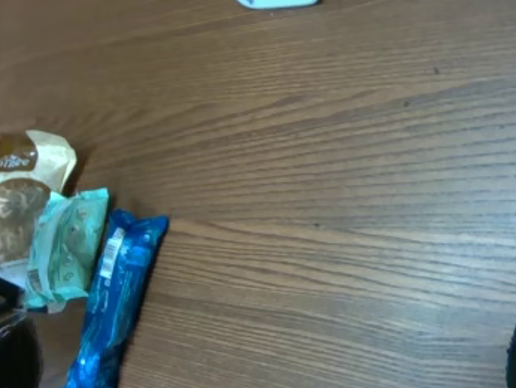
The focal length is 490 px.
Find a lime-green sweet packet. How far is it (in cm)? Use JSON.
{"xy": [69, 227], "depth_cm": 49.3}
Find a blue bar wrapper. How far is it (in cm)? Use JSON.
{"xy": [134, 235], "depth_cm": 46.7}
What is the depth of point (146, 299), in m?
0.479
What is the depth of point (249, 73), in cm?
47.9
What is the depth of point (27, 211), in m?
0.525
